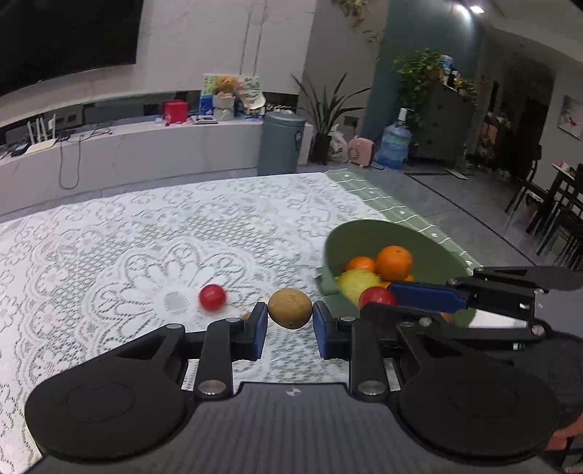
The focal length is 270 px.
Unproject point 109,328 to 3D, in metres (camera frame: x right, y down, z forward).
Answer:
(-0.203, 0.093, 0.240)

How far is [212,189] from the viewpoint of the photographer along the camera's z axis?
537 mm

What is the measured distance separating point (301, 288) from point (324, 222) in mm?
184

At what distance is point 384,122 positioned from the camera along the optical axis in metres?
2.437

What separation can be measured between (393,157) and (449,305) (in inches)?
96.52

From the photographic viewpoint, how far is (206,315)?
289mm

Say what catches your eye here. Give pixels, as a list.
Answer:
- lace-covered desk [109,255]

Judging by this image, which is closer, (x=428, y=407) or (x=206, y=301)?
(x=428, y=407)

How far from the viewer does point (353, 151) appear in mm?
2170

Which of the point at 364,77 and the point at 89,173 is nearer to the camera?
the point at 89,173

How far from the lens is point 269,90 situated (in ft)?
5.679

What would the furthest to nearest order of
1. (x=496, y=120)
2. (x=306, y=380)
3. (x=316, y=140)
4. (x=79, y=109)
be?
1. (x=496, y=120)
2. (x=316, y=140)
3. (x=79, y=109)
4. (x=306, y=380)

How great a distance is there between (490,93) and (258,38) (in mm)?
4184

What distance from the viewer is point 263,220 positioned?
0.472 meters

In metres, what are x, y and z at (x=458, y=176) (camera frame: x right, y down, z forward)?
(2.002, -0.816, 2.786)

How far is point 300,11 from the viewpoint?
1.422 m

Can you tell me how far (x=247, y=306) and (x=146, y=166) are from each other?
1396mm

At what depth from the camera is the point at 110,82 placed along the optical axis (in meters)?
1.126
